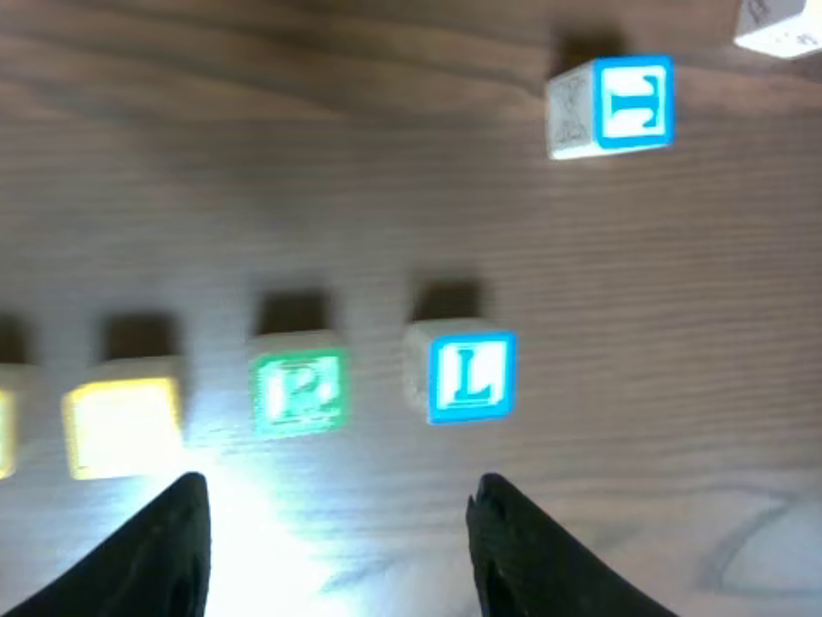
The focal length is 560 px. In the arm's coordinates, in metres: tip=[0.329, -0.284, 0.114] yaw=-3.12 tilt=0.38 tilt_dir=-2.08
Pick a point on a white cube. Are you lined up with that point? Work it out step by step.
White cube: pixel (788, 28)
Spot straight below the gripper: (277, 379)
Error right in the image: about 0.197 m
Error up in the image: about 0.127 m
Image right, in the arm's axes = (cos(yaw), sin(yaw)) = (cos(-3.12), sin(-3.12)) = (-1.000, -0.022)
Image up, in the arm's axes = (-sin(yaw), cos(yaw)) = (0.022, -1.000)
Move = error right * image right + error up * image up = 0.197 * (-1.000, -0.022) + 0.127 * (0.022, -1.000) = (-0.194, -0.131) m
Target = tip + move = (0.329, -0.284) + (-0.194, -0.131) = (0.135, -0.415) m
Distance to move = sqrt((-0.194)^2 + (-0.131)^2) = 0.234 m
Lined up (within 0.02 m)? 0.234 >= 0.02, so no
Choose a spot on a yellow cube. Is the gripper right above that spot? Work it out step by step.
Yellow cube: pixel (122, 417)
Spot straight below the gripper: (277, 379)
Error right in the image: about -0.048 m
Error up in the image: about -0.010 m
Image right, in the arm's axes = (cos(yaw), sin(yaw)) = (cos(-3.12), sin(-3.12)) = (-1.000, -0.022)
Image up, in the arm's axes = (-sin(yaw), cos(yaw)) = (0.022, -1.000)
Move = error right * image right + error up * image up = -0.048 * (-1.000, -0.022) + (-0.010) * (0.022, -1.000) = (0.048, 0.011) m
Target = tip + move = (0.329, -0.284) + (0.048, 0.011) = (0.377, -0.273) m
Distance to move = sqrt(0.048^2 + 0.011^2) = 0.049 m
Lined up (within 0.02 m)? 0.049 >= 0.02, so no
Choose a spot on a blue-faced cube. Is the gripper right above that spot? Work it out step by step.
Blue-faced cube: pixel (610, 96)
Spot straight below the gripper: (277, 379)
Error right in the image: about 0.111 m
Error up in the image: about 0.094 m
Image right, in the arm's axes = (cos(yaw), sin(yaw)) = (cos(-3.12), sin(-3.12)) = (-1.000, -0.022)
Image up, in the arm's axes = (-sin(yaw), cos(yaw)) = (0.022, -1.000)
Move = error right * image right + error up * image up = 0.111 * (-1.000, -0.022) + 0.094 * (0.022, -1.000) = (-0.109, -0.096) m
Target = tip + move = (0.329, -0.284) + (-0.109, -0.096) = (0.220, -0.380) m
Distance to move = sqrt((-0.109)^2 + (-0.096)^2) = 0.145 m
Lined up (within 0.02 m)? 0.145 >= 0.02, so no
